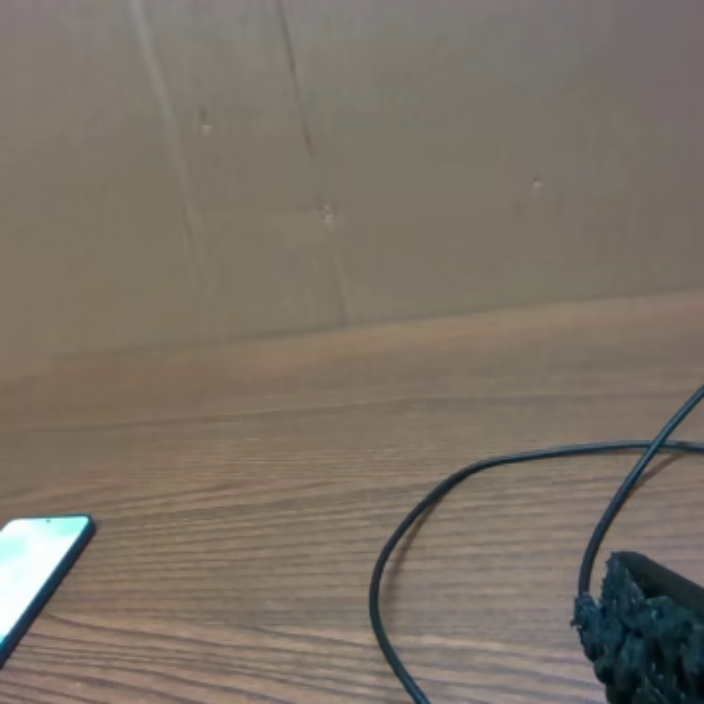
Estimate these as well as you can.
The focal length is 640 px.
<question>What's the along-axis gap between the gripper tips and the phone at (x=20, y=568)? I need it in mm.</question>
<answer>About 241 mm.</answer>
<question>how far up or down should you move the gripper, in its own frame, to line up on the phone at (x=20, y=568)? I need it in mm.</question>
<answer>Down: 229 mm.</answer>
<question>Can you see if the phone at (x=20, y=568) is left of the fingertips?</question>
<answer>Yes.</answer>
